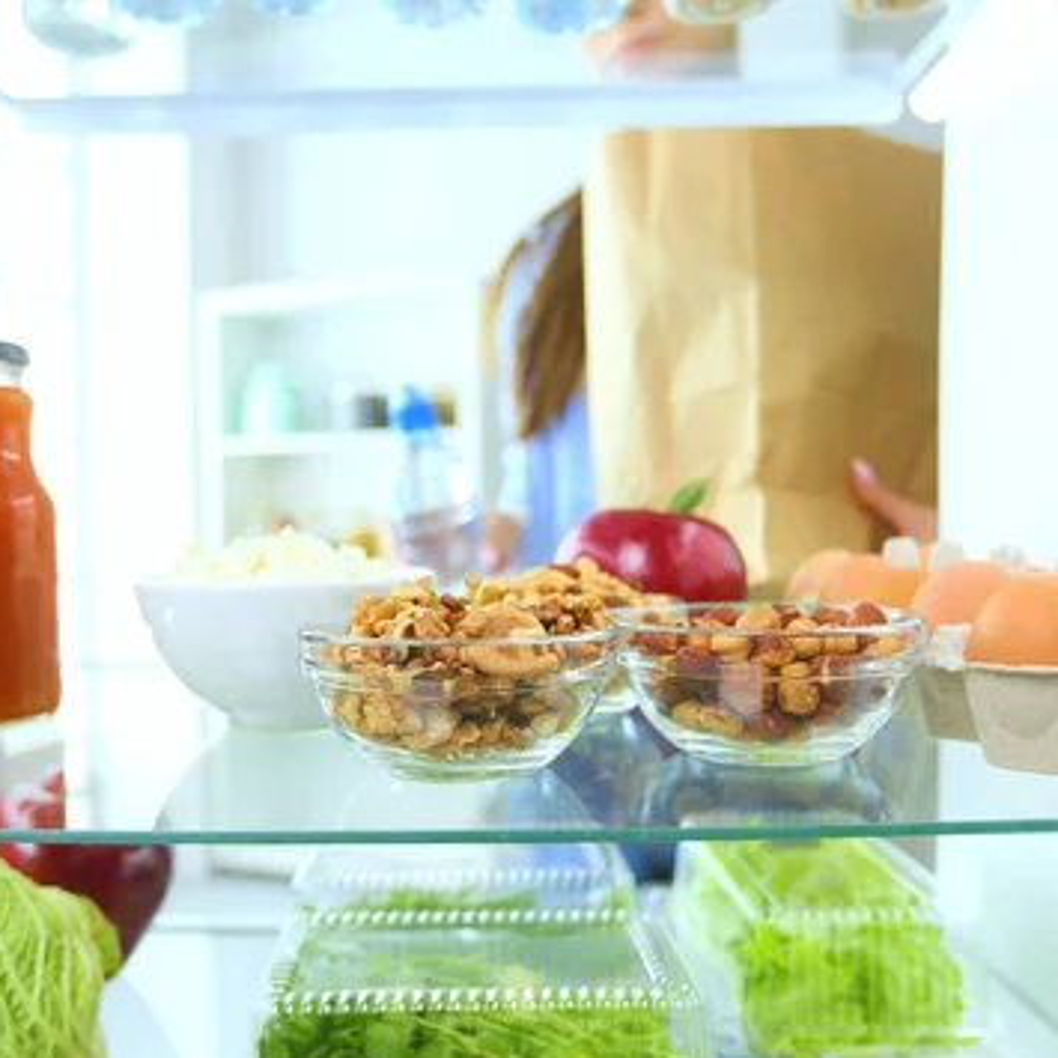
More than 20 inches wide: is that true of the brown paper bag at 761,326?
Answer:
no
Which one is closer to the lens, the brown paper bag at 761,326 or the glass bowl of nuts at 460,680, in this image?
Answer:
the glass bowl of nuts
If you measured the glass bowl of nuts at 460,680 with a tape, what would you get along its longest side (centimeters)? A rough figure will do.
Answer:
10 centimeters
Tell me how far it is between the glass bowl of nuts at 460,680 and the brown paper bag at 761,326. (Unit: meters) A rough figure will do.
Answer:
0.54 meters
